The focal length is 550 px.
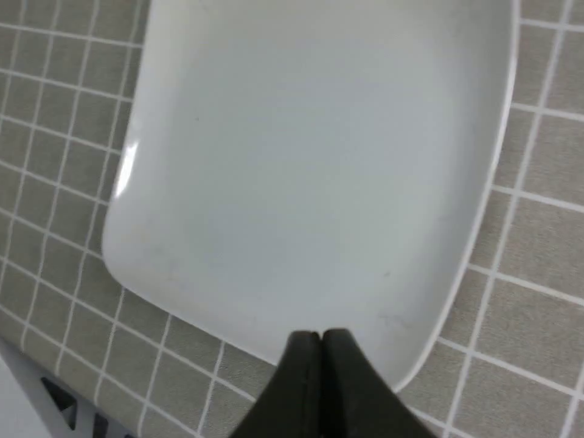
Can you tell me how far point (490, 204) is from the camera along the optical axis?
271 mm

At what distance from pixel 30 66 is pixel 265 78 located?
0.255 metres

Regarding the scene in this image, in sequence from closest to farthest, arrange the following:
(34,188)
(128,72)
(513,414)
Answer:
(513,414), (128,72), (34,188)

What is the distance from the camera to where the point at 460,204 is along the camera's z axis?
27.1 centimetres

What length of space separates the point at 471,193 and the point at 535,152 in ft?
0.117

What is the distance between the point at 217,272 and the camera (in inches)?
13.83

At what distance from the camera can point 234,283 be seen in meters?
0.344

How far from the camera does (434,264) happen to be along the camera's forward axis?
27.6 centimetres

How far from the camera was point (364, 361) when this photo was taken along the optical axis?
0.099 metres

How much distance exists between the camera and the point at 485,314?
26.8cm

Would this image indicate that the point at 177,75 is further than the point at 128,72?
No

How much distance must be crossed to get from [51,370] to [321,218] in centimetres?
27.0

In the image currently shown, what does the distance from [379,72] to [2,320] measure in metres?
0.383

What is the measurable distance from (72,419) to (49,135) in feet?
0.957

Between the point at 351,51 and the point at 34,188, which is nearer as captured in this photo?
the point at 351,51

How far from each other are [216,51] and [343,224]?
0.150 metres

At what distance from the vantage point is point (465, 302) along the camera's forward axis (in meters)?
0.274

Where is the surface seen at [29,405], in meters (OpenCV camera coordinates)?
(-0.249, 0.177, 0.526)

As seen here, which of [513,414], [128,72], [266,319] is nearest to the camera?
[513,414]

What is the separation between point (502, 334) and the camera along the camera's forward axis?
264 millimetres

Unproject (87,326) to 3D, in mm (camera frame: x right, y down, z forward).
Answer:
(-155, 82, 420)

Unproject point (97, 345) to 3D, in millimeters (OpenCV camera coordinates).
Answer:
(-146, 94, 414)
